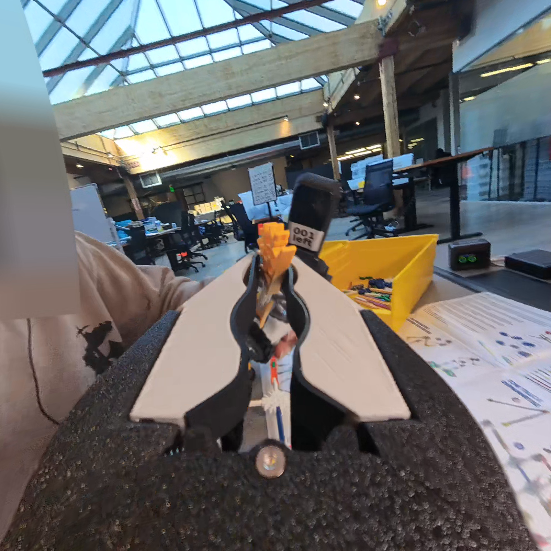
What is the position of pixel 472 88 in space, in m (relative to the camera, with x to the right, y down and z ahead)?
(3.518, -3.332, 5.047)

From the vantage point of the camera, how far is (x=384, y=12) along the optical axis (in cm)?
449.1

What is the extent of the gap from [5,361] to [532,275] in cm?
79.4

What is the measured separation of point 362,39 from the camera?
186.15 inches

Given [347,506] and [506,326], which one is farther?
[506,326]

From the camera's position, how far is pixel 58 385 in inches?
10.83

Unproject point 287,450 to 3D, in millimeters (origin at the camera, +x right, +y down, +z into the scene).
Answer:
(2, 35, 54)

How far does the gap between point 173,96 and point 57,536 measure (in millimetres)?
6017

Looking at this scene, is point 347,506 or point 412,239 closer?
point 347,506

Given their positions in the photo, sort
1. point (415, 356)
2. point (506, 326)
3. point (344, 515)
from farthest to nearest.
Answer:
1. point (506, 326)
2. point (415, 356)
3. point (344, 515)

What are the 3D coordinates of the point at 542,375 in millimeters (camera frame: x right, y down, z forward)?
(298, 111, 307)

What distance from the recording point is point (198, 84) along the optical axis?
15.890 feet

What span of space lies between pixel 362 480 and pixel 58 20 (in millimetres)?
6972

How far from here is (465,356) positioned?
36.1 cm

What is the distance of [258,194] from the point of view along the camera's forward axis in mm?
2530

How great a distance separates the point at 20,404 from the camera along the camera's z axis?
0.24m

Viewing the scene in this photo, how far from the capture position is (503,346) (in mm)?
362

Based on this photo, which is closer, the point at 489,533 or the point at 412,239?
the point at 489,533

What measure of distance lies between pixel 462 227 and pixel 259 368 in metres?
4.28

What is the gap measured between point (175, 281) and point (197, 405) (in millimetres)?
427

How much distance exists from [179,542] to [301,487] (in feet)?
0.07

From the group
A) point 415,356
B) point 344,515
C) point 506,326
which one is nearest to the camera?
point 344,515

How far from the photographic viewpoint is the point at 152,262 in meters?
3.93
